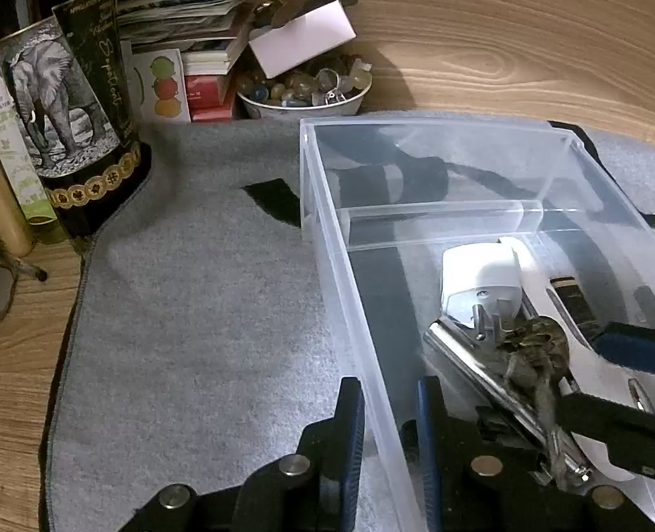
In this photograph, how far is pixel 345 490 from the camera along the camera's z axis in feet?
0.23

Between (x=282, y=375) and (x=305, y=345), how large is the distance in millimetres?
19

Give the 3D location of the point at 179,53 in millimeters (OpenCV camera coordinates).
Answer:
(-101, -137, 218)

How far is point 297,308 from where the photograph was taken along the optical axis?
7.88 inches

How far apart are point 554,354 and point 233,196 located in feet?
0.68

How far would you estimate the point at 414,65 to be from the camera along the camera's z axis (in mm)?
343

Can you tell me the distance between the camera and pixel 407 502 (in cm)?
8.6

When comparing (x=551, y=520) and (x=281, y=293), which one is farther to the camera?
(x=281, y=293)

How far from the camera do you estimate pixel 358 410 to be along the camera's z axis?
9.8cm

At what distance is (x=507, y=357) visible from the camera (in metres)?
0.15

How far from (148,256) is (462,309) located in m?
0.18

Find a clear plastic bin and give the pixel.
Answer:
(329,235)

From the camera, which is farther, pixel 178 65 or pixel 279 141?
pixel 279 141

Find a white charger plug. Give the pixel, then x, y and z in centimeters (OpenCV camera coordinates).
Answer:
(480,277), at (6.9, 0.5, 16.9)

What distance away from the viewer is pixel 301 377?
0.18 meters

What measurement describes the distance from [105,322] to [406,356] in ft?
0.53

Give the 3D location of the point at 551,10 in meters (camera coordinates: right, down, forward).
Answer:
(0.209, -0.265, 0.288)

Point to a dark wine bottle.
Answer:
[58,87]

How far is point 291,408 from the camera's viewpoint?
0.17m

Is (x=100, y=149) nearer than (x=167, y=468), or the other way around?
(x=167, y=468)
